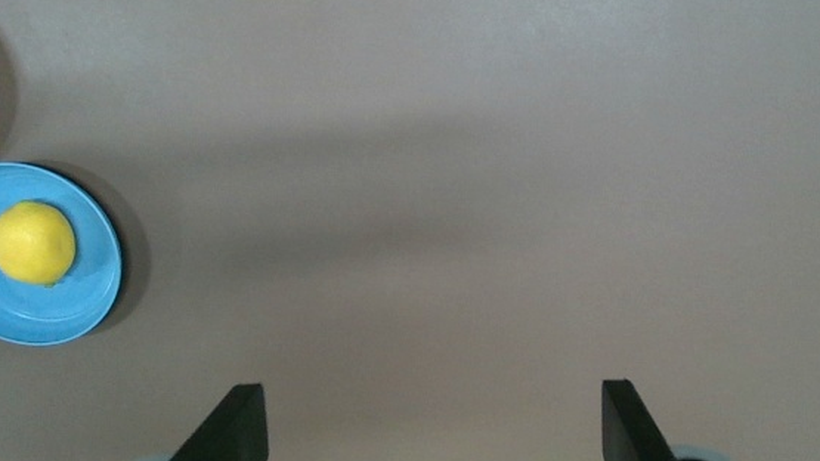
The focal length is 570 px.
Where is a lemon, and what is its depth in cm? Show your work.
Position in the image: (34, 234)
Edge pixels: (36, 201), (36, 284)
Size in pixels = 284 - 201 = 83 px
Real size ≈ 8.2 cm
Depth = focal length * real size / size in pixels = 570 * 8.2 / 83 = 56.3 cm
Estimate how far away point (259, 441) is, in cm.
14.5
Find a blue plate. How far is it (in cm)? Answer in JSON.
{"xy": [37, 315], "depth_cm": 60.9}
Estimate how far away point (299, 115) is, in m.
0.566
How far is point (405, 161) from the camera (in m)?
0.574
